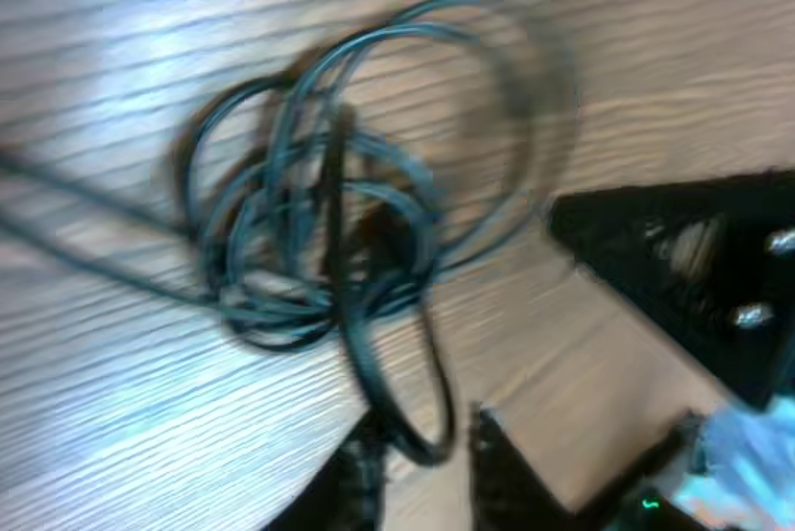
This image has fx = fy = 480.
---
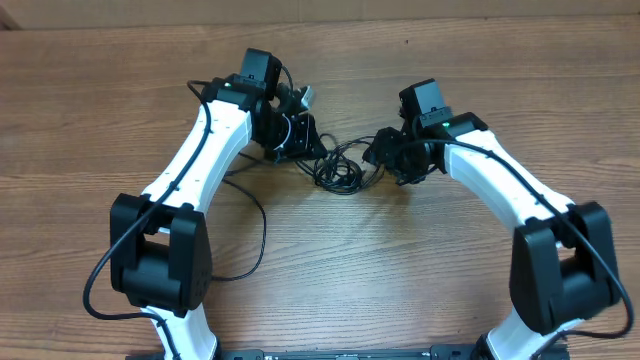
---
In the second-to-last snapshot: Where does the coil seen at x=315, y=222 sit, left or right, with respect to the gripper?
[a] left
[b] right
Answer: a
